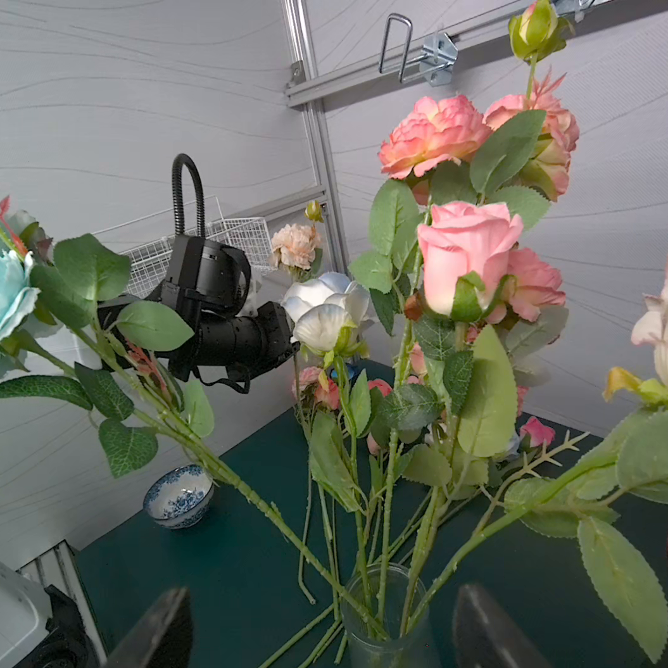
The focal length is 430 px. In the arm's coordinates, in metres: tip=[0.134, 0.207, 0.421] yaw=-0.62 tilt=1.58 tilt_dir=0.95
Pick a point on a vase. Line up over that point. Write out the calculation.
Vase: at (401, 665)
Where the gripper would land: below the picture
Error right in the picture ~ 0.018 m
Error up in the picture ~ 0.128 m
Picture right, in the arm's axes = (cos(yaw), sin(yaw)) = (cos(-0.62), sin(-0.62)) = (0.814, -0.581)
Picture up, in the arm's axes = (-sin(yaw), cos(yaw)) = (0.581, 0.814)
Move = error right * picture right + error up * picture up = 0.018 * (0.814, -0.581) + 0.128 * (0.581, 0.814) = (0.089, 0.094) m
Goal = tip + move = (0.134, 0.207) + (0.089, 0.094) = (0.223, 0.301) m
Length of the move = sqrt(0.089**2 + 0.094**2) = 0.129 m
Lined up before the move (within 0.02 m)? 0.129 >= 0.02, so no
